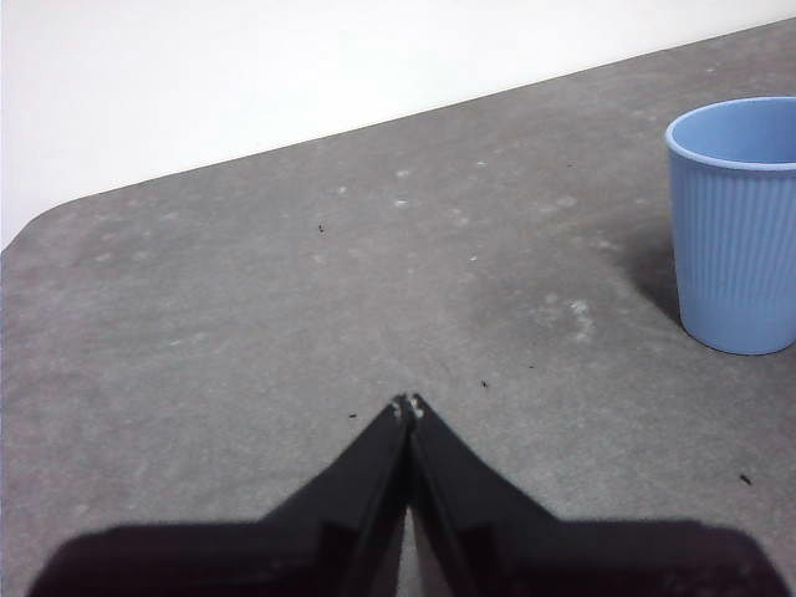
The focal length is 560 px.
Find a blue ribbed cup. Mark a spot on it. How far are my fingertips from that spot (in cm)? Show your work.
Where the fingertips would meet: at (407, 413), depth: about 13.3 cm
Blue ribbed cup: at (730, 148), depth: about 28.9 cm
Ahead = object depth - fingertip depth = 28.9 - 13.3 = 15.6 cm
Right of the fingertips: about 16.5 cm
Down from the fingertips: about -10.4 cm
Total distance = sqrt(ahead^2 + right^2 + down^2) = sqrt(15.6^2 + 16.5^2 + (-10.4)^2) = 25.0 cm
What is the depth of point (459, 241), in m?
0.437
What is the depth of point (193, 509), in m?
0.269
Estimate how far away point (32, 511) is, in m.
0.287
